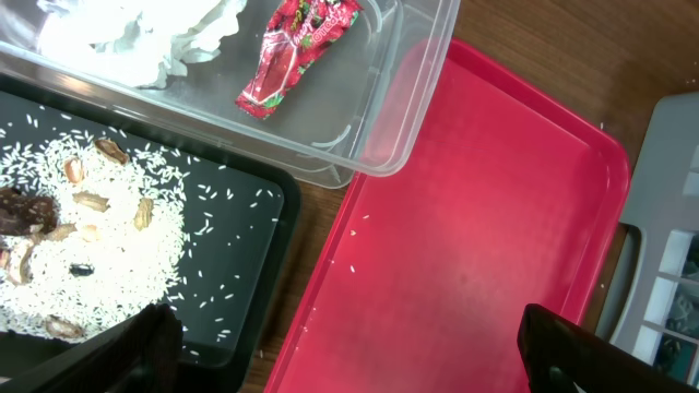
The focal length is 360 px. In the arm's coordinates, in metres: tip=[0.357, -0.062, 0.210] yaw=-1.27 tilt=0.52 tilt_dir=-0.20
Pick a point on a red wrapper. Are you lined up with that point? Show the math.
Red wrapper: pixel (309, 22)
Where the gripper would land: (283, 235)
Error right in the picture ≈ 0.018 m
Error up in the picture ≈ 0.177 m
Picture right, in the arm's axes = (cos(yaw), sin(yaw)) = (cos(-1.27), sin(-1.27)) = (0.296, -0.955)
Picture up, in the arm's axes = (-sin(yaw), cos(yaw)) = (0.955, 0.296)
Move = error right × picture right + error up × picture up = 0.018 × (0.296, -0.955) + 0.177 × (0.955, 0.296) = (0.174, 0.035) m
Goal = tip + move = (0.357, -0.062) + (0.174, 0.035) = (0.531, -0.027) m
Length of the move = √(0.174² + 0.035²) = 0.177 m
Lined up (within 0.02 m)? 0.177 ≥ 0.02, so no
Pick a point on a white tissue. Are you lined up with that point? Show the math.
White tissue: pixel (125, 39)
Where the gripper would land: (283, 235)
Error right in the picture ≈ -0.116 m
Error up in the picture ≈ 0.144 m
Picture right, in the arm's axes = (cos(yaw), sin(yaw)) = (cos(-1.27), sin(-1.27)) = (0.296, -0.955)
Picture up, in the arm's axes = (-sin(yaw), cos(yaw)) = (0.955, 0.296)
Move = error right × picture right + error up × picture up = -0.116 × (0.296, -0.955) + 0.144 × (0.955, 0.296) = (0.103, 0.153) m
Goal = tip + move = (0.357, -0.062) + (0.103, 0.153) = (0.460, 0.091) m
Length of the move = √(0.103² + 0.153²) = 0.184 m
Lined up (within 0.02 m)? 0.184 ≥ 0.02, so no
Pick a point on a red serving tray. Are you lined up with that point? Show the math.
Red serving tray: pixel (472, 236)
Where the gripper would land: (283, 235)
Error right in the picture ≈ 0.188 m
Error up in the picture ≈ -0.005 m
Picture right, in the arm's axes = (cos(yaw), sin(yaw)) = (cos(-1.27), sin(-1.27)) = (0.296, -0.955)
Picture up, in the arm's axes = (-sin(yaw), cos(yaw)) = (0.955, 0.296)
Move = error right × picture right + error up × picture up = 0.188 × (0.296, -0.955) + (-0.005) × (0.955, 0.296) = (0.051, -0.181) m
Goal = tip + move = (0.357, -0.062) + (0.051, -0.181) = (0.408, -0.243) m
Length of the move = √(0.051² + (-0.181)²) = 0.188 m
Lined up (within 0.02 m)? 0.188 ≥ 0.02, so no
